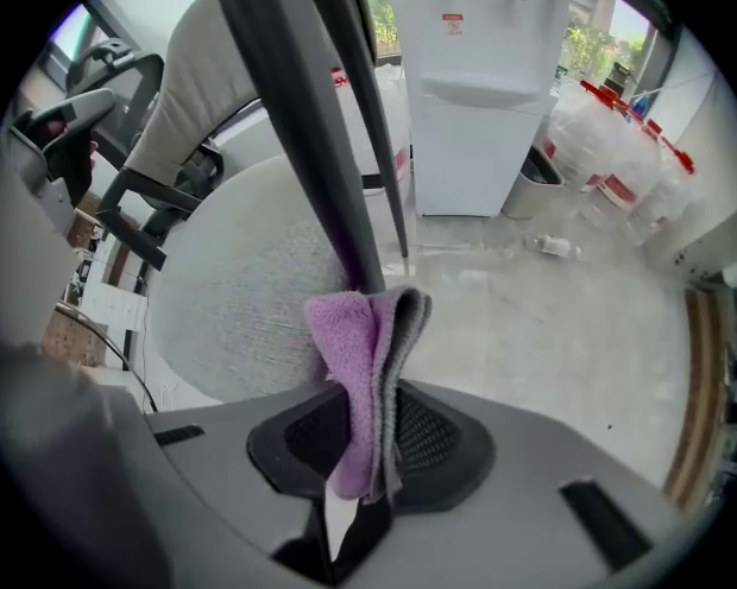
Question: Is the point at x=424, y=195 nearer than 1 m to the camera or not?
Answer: Yep

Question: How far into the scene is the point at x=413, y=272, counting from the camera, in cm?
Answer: 57.2 cm, roughly.

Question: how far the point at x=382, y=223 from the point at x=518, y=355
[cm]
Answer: About 63.7 cm.

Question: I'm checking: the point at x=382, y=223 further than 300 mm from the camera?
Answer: Yep

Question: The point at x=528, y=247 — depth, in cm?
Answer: About 49.8 cm.

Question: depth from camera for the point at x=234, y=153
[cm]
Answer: Somewhere near 70.2 cm.

